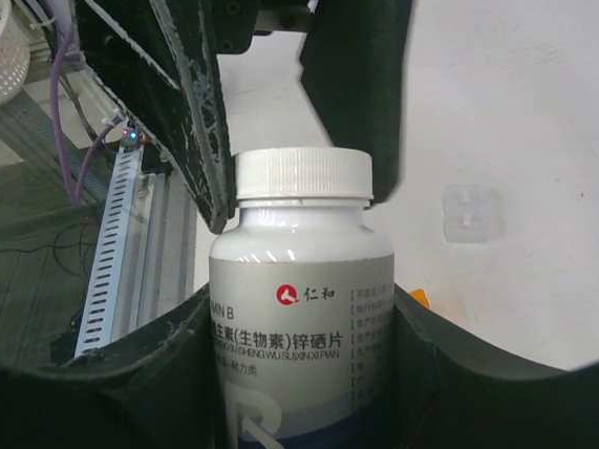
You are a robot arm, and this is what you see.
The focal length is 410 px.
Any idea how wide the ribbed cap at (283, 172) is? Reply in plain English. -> The width of the ribbed cap at (283, 172) is 0.5 in.
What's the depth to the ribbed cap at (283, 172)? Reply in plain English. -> The ribbed cap at (283, 172) has a depth from the camera of 3.7 in.
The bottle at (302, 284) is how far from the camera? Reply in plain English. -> In this image, the depth of the bottle at (302, 284) is roughly 3.5 in.
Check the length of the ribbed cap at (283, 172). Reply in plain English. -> Measured along its longest side, the ribbed cap at (283, 172) is about 1.3 in.
